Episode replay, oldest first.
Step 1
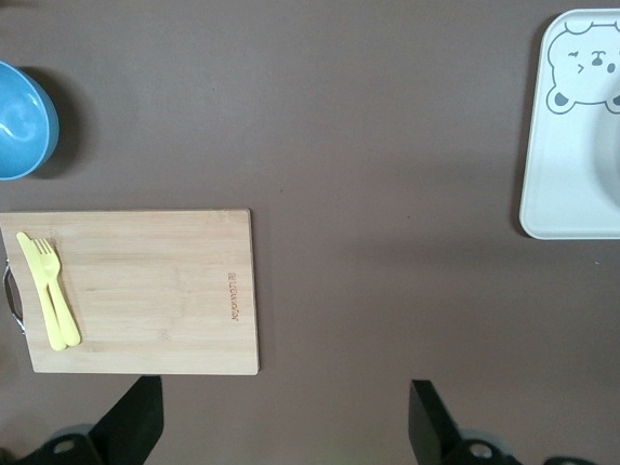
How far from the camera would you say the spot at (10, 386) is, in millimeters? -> around 626 millimetres
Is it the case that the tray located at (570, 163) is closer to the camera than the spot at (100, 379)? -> yep
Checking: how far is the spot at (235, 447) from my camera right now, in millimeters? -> around 639 millimetres
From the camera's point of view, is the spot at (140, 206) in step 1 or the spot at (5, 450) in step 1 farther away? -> the spot at (5, 450) in step 1
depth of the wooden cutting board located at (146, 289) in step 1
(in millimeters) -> around 566 millimetres
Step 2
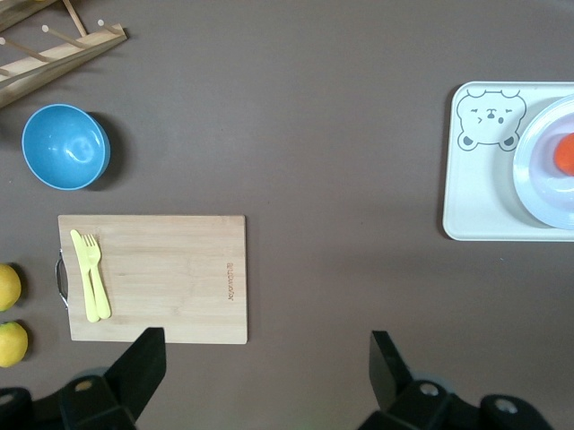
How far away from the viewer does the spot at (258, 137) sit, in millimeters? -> around 594 millimetres
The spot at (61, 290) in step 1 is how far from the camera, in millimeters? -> around 568 millimetres
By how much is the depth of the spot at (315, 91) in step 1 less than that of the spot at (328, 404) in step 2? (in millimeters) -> 157 millimetres
